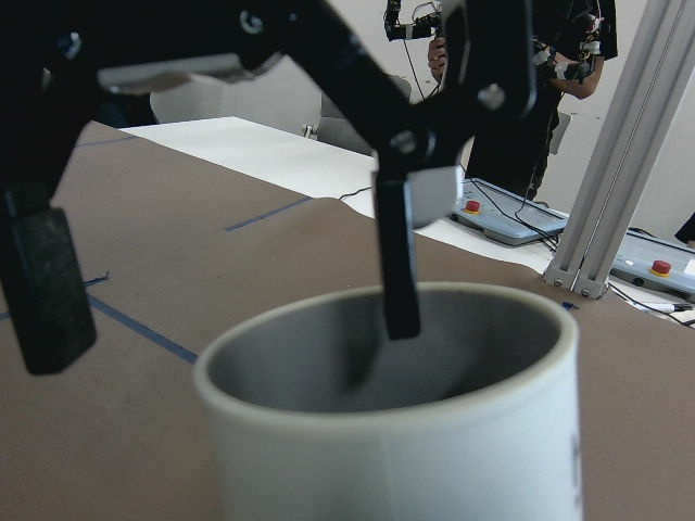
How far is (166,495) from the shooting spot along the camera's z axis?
0.968ft

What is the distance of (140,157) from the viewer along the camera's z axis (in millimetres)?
850

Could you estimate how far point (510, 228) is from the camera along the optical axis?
1.005 m

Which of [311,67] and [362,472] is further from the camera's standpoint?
[311,67]

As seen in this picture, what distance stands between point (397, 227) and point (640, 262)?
37.63 inches

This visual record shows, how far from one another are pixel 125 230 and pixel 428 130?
1.768 feet

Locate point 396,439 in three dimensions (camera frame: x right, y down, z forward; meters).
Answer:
(0.008, 0.031, 0.087)

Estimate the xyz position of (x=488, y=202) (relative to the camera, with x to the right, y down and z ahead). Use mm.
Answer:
(313, -127, 1129)

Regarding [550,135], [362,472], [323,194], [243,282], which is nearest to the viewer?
[362,472]

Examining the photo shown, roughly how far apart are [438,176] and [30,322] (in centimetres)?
13.2

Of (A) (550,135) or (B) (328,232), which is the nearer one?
(B) (328,232)

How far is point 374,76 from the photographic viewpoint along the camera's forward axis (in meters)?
0.135

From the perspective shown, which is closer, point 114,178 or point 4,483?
point 4,483

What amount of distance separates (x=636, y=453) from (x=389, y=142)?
368 millimetres

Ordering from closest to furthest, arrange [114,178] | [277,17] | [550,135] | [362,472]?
[362,472]
[277,17]
[114,178]
[550,135]

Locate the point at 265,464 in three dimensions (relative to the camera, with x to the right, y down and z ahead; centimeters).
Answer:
(-1.6, 3.9, 9.4)

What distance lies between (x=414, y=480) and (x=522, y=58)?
117mm

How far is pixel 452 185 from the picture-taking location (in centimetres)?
15.6

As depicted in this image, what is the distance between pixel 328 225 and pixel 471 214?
0.450m

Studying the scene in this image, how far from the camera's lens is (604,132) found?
53.3 cm

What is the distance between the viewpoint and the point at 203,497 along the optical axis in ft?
0.978

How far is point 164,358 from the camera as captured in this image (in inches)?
15.89

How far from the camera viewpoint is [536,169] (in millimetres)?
1533
